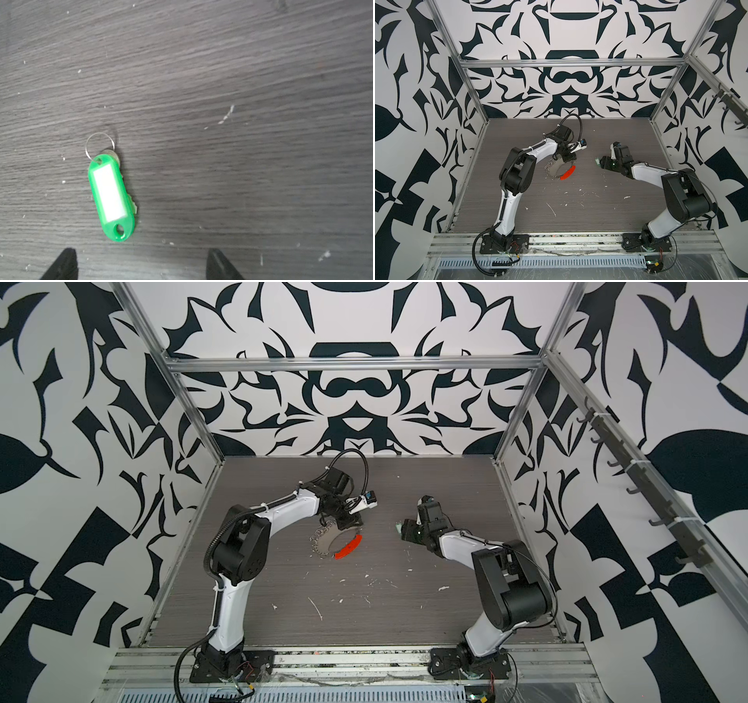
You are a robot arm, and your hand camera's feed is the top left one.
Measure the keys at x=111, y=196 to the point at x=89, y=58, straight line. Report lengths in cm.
8.9
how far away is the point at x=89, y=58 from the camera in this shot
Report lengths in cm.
14.4
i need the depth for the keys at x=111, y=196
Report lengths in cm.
12.8
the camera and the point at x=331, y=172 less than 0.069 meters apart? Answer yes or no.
no
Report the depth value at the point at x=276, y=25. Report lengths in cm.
13.0
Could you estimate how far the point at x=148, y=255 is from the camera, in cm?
12.6
